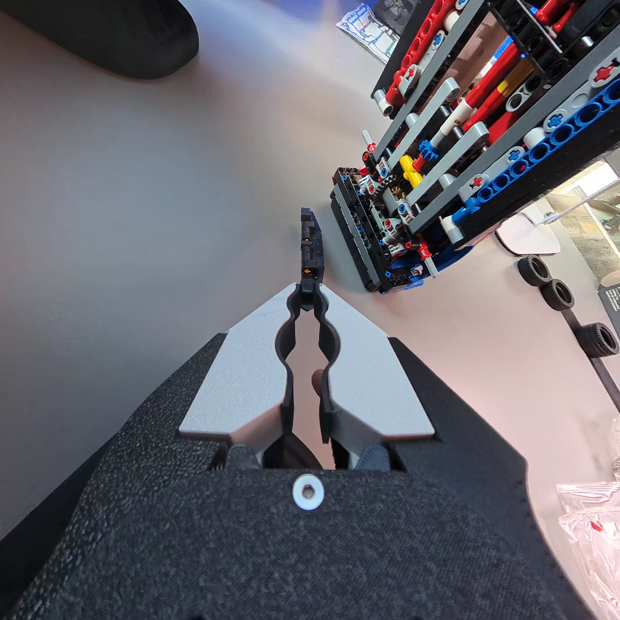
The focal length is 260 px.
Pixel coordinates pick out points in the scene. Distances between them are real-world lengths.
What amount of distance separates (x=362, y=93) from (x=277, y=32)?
0.130m

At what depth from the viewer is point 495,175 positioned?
0.124 meters

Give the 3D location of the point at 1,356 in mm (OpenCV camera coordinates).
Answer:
(-150, 22, 126)

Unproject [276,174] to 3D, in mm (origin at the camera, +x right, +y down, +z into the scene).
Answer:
(-31, -127, 243)

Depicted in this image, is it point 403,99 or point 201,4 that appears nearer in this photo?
point 403,99

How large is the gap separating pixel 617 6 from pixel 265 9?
0.427 metres

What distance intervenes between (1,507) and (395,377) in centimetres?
17.0

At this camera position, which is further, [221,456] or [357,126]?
[357,126]

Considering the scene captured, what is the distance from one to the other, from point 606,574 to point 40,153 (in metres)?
0.500

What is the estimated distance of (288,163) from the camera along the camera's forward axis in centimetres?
25.5

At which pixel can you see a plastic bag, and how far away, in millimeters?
(597, 536), 207 millimeters

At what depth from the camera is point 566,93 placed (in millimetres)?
100

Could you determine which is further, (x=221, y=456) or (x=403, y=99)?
(x=403, y=99)

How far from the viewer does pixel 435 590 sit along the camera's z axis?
0.127 feet

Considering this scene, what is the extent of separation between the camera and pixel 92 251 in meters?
0.159

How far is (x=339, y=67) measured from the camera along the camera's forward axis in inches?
14.37

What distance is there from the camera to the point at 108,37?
0.671 ft

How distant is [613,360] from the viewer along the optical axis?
1.174 feet
